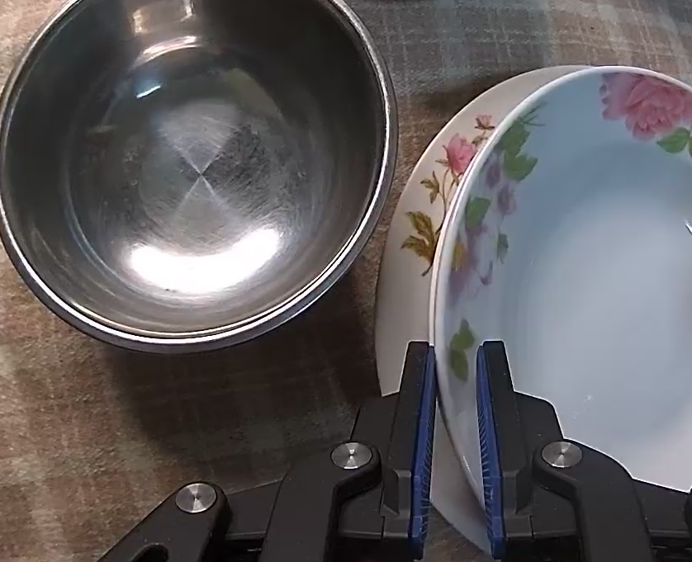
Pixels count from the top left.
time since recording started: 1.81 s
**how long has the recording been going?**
1.81 s

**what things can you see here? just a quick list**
metal bowl, two floral dishes, checked cloth, gripper

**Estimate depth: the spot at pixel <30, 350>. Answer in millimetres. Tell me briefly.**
It's about 155 mm away.

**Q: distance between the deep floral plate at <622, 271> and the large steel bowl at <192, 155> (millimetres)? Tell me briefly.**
Estimated: 155 mm.

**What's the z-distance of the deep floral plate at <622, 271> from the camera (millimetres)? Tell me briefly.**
The camera is 164 mm from the deep floral plate at <622, 271>.

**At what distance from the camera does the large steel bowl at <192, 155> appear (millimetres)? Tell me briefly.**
Around 157 mm.

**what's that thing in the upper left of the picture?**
it's a shiny, empty metal bowl.

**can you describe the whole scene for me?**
a shiny metal bowl sits on a checked cloth next to two white dishes with flower patterns, one resting on the other. a black gripper with blue pads reaches in from the bottom, with its jaws on either side of the top dish's rim.

